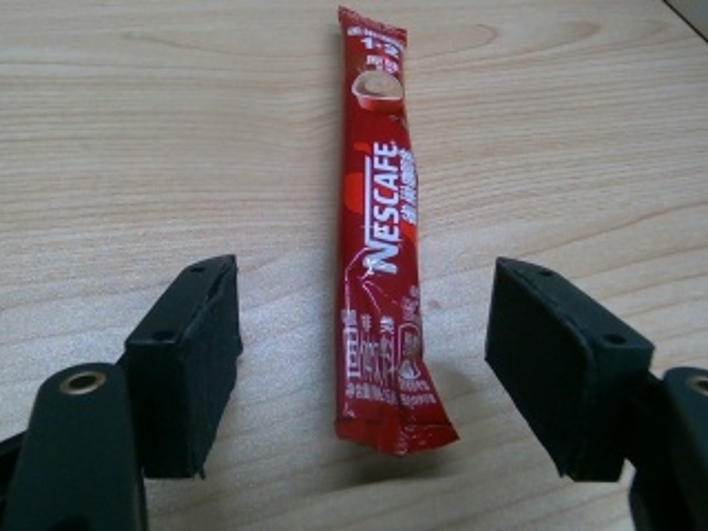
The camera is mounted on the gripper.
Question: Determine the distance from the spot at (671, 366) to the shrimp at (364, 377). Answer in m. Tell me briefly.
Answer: I don't see any shrimp in this image.

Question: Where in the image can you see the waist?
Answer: I can't see the waist here.

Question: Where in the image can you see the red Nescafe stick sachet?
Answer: (379, 233)

